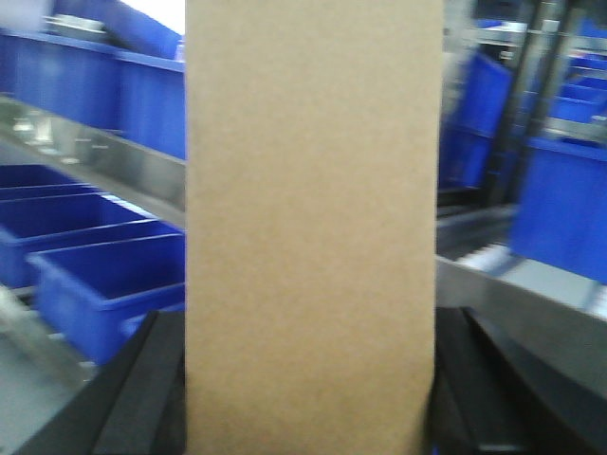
please estimate depth for the spot at (47, 58)
I need it in cm. Looks like 103.2 centimetres.
Judge whether the plain tan cardboard box at (313, 208) lies more than 8 centimetres away from the camera. yes
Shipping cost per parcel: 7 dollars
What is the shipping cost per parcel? 7 dollars
Quick check: how far is the plain tan cardboard box at (313, 208) from the spot at (47, 58)? I need it in cm. About 113.7 centimetres apart.
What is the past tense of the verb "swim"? Swam
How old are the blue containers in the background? The photo can't show how old they are.
Estimate the camera's range to the spot at (117, 150). I need it in cm. Depth: 88.7 centimetres.
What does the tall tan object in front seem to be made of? Cardboard
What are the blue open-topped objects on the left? Bins
